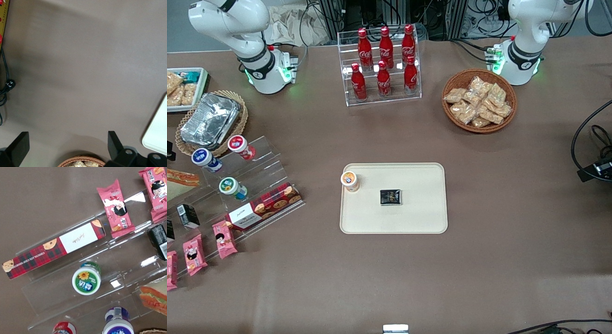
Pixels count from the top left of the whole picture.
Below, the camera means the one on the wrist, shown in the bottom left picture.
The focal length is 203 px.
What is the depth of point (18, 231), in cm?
53.5
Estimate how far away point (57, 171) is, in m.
0.506
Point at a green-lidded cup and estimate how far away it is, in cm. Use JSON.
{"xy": [87, 280], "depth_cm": 38.9}
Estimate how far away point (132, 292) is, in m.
0.556
